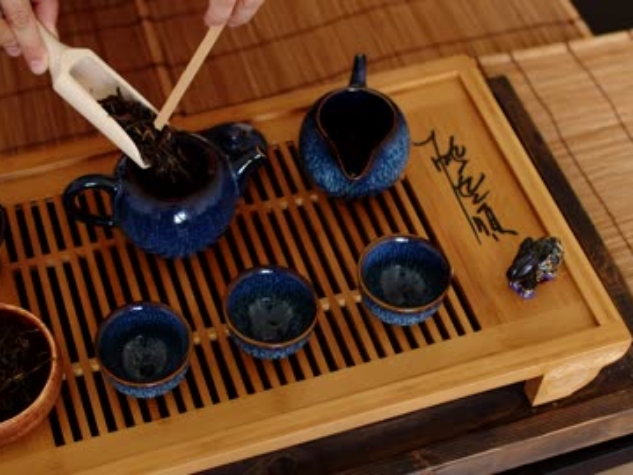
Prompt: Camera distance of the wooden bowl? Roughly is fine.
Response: I'd estimate 1005 millimeters.

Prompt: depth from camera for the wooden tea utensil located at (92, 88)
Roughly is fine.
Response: The wooden tea utensil located at (92, 88) sits about 1037 millimeters away.

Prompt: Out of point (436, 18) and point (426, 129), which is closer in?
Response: Point (426, 129) is closer.

